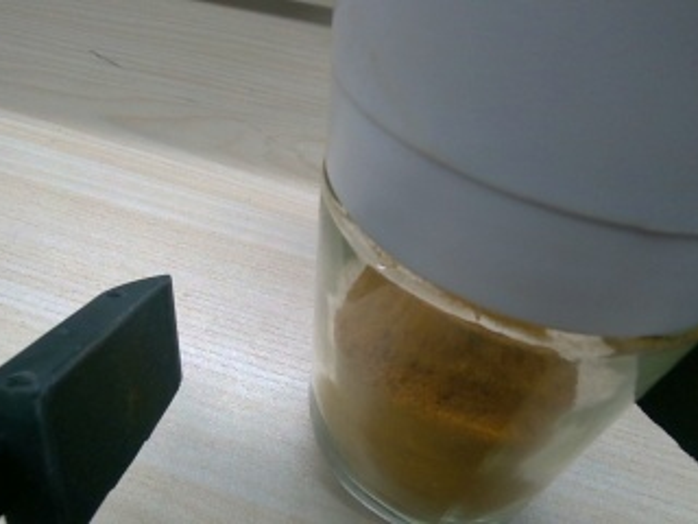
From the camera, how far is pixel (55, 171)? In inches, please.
Approximately 8.1 in.
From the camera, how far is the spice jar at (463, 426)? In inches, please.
Approximately 3.2 in.
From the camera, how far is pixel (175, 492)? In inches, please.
Approximately 4.7 in.
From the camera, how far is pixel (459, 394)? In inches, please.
Approximately 3.1 in.
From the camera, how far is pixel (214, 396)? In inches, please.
Approximately 5.5 in.
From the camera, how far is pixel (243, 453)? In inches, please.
Approximately 5.1 in.
